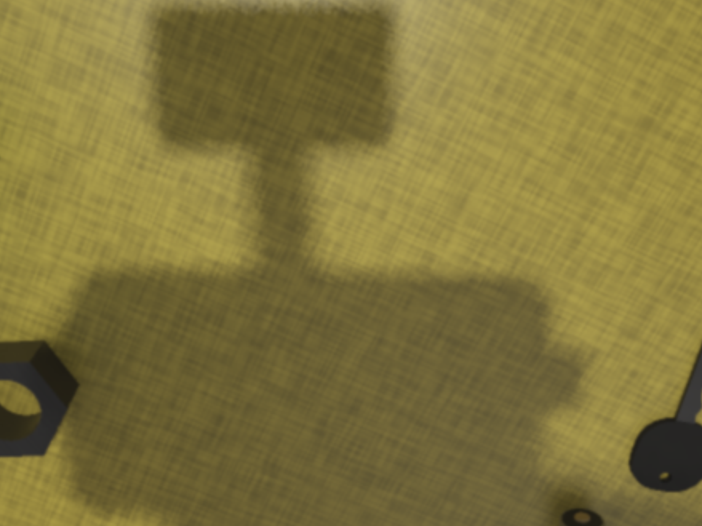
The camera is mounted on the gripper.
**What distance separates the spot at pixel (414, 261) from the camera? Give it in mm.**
256 mm

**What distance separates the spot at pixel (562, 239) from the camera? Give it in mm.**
257 mm

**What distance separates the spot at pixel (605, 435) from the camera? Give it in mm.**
280 mm

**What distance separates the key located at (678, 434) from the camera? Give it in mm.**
278 mm

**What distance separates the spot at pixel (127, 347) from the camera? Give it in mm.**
257 mm

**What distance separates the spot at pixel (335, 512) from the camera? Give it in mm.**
281 mm

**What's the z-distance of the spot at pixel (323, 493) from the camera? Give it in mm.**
279 mm

